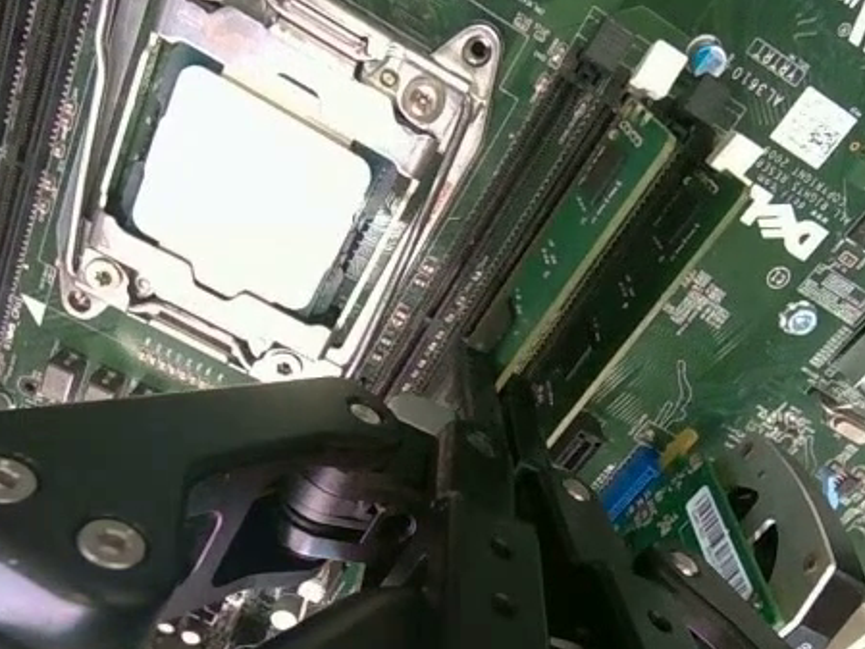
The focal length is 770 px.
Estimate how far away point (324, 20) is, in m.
0.145
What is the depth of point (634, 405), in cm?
19.0
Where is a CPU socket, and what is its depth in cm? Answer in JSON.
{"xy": [253, 180], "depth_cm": 16.0}
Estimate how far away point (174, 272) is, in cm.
17.3
